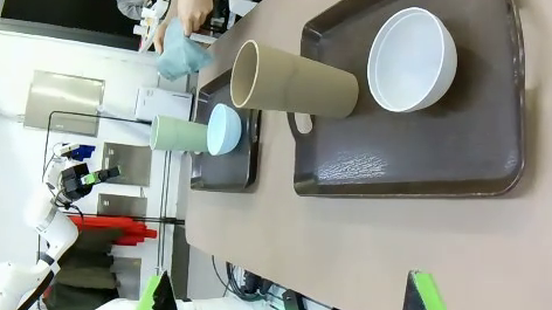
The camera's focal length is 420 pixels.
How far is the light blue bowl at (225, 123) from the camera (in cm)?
89.2
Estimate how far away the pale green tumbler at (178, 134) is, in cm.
103.6
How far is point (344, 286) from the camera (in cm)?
57.0
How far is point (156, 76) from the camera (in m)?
4.315
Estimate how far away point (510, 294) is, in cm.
34.4
